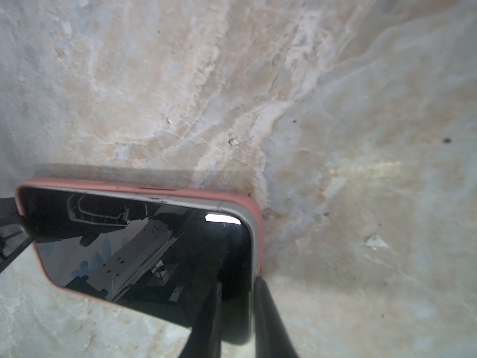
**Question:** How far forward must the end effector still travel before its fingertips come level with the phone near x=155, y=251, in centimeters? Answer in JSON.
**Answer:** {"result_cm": 2.0}

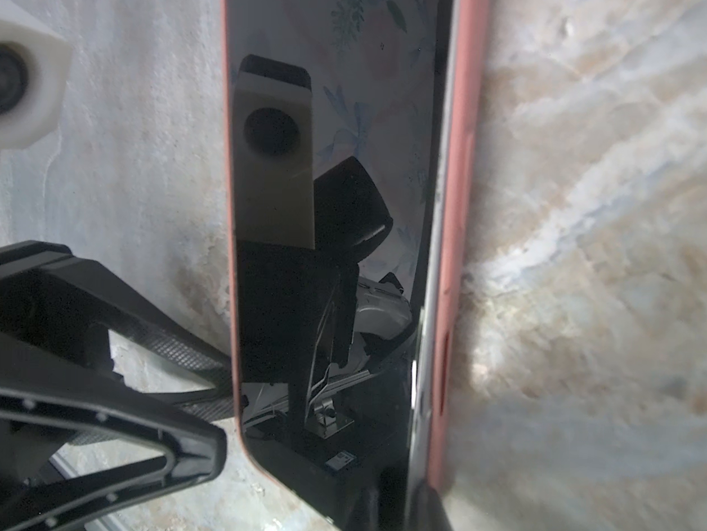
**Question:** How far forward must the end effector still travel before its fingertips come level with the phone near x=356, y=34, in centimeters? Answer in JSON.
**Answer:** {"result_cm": 4.5}

